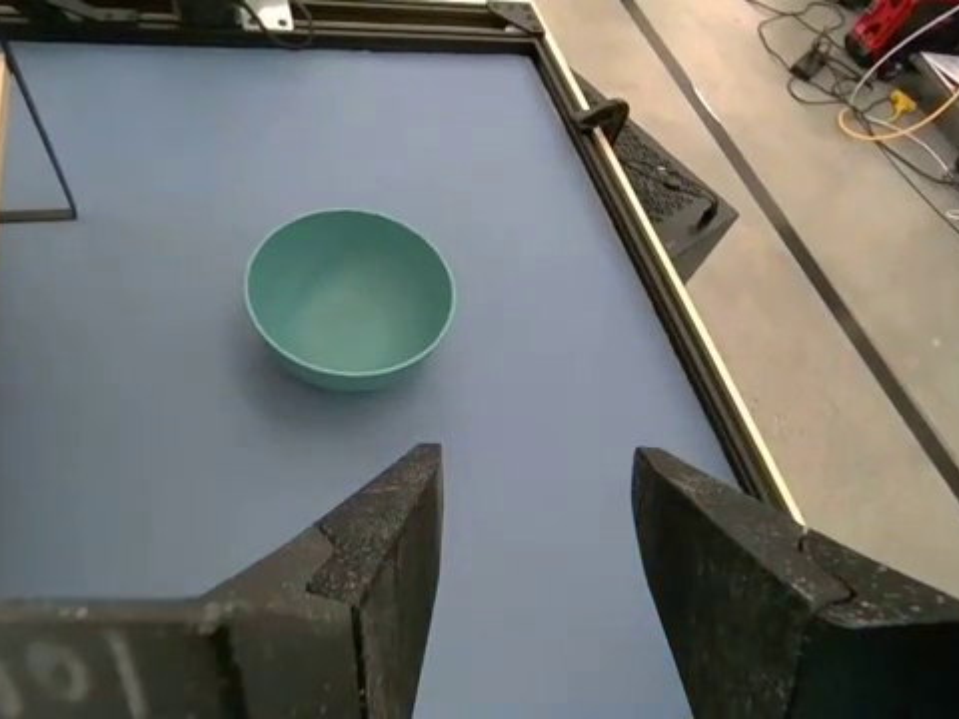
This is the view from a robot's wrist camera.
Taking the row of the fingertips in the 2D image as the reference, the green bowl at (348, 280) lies above it.
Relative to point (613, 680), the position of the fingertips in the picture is higher.
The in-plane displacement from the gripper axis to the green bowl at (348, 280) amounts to 11.8cm left and 6.7cm down.
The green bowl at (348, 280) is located 44.1cm from the end effector's fingertips.
